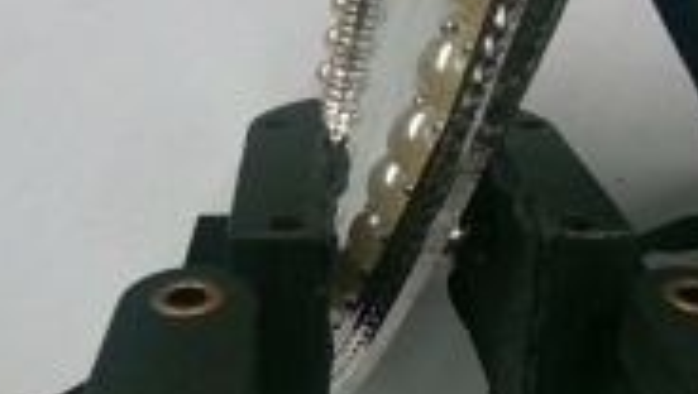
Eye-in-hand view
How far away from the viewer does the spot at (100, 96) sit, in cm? 24.5 cm
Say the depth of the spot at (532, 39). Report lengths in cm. 7.7 cm
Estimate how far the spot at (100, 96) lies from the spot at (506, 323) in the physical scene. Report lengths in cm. 18.4 cm
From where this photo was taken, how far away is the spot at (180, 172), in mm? 219 mm
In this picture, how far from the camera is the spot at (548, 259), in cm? 8.2 cm
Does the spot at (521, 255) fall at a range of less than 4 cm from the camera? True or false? False
